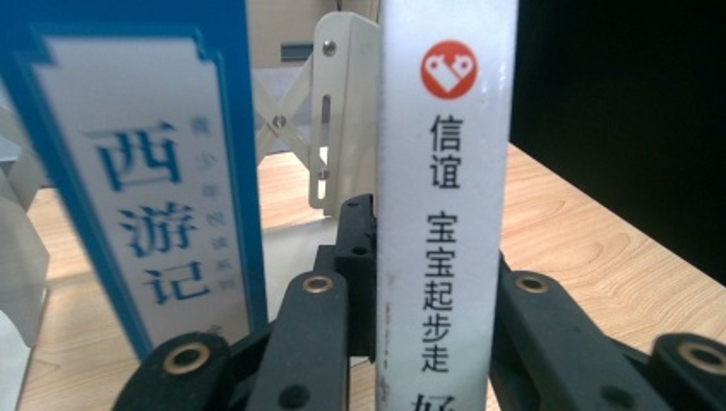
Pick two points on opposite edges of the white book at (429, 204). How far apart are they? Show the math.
True size ≈ 2.0 cm
Edges: (379, 203), (500, 206)
Size in the image = √((500 - 379)² + (206 - 203)²) = 121 px
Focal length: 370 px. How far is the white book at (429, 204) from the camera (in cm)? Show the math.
Distance = focal length × true size / size in the image = 370 × 2.0 / 121 = 6.1 cm
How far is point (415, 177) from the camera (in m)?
0.060
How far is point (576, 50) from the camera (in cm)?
101.5
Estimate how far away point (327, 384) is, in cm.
5.2
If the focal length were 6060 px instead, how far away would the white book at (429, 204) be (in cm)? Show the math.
Distance = focal length × true size / size in the image = 6060 × 2.0 / 121 = 100.2 cm
